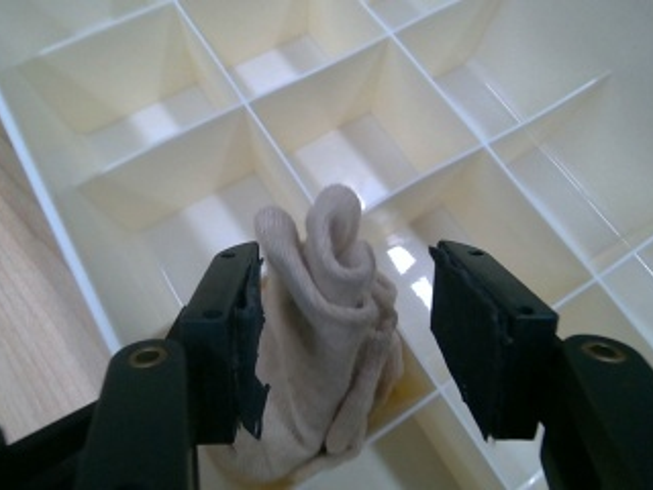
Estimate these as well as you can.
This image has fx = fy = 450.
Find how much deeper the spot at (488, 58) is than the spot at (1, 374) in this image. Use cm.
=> 4.7 centimetres.
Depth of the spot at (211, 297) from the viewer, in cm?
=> 7.7 centimetres.
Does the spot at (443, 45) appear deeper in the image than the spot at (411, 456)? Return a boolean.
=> True
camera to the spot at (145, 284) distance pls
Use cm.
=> 16.8 centimetres.
